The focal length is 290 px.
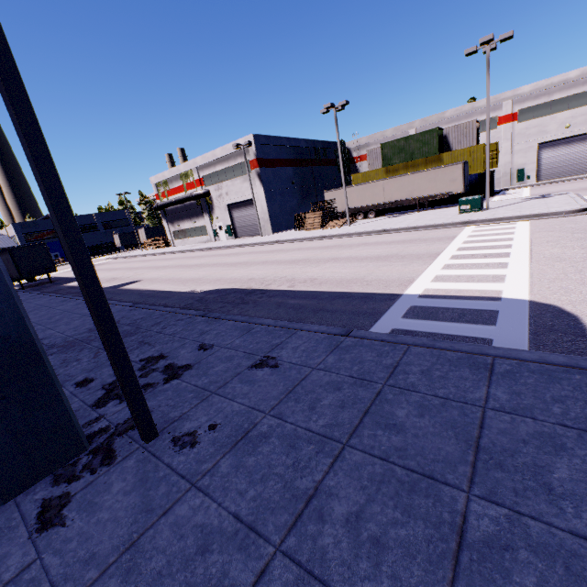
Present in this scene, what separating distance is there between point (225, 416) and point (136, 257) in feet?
150

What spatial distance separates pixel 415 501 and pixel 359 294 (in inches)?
269

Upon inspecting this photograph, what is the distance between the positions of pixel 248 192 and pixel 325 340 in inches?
1289

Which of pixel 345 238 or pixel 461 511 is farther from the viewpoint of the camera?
pixel 345 238

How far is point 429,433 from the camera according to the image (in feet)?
11.0

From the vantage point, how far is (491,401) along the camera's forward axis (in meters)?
3.66

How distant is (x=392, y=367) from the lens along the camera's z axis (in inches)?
186

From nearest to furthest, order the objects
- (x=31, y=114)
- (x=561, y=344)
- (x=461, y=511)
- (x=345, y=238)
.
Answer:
(x=461, y=511)
(x=31, y=114)
(x=561, y=344)
(x=345, y=238)

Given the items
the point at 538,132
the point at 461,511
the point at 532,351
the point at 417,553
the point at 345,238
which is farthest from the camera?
the point at 538,132

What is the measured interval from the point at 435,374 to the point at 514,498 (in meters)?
1.90

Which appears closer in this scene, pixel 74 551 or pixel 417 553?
pixel 417 553

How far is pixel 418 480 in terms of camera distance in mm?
2861

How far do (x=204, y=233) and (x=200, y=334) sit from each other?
38258 millimetres

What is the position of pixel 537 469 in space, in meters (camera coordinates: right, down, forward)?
(2.28, 1.65, 2.75)

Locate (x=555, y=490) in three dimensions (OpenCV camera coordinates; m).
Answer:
(2.28, 1.71, 2.55)

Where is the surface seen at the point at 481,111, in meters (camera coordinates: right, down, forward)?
(23.76, -22.95, 37.00)

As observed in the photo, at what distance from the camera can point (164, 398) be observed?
5082 millimetres

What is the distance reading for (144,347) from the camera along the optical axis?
7566 millimetres

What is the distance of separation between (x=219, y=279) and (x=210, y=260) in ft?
30.5

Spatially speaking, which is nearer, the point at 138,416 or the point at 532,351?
the point at 138,416

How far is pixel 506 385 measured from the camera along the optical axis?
3.87 metres

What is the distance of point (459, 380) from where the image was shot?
13.6ft

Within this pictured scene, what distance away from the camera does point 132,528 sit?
9.59ft
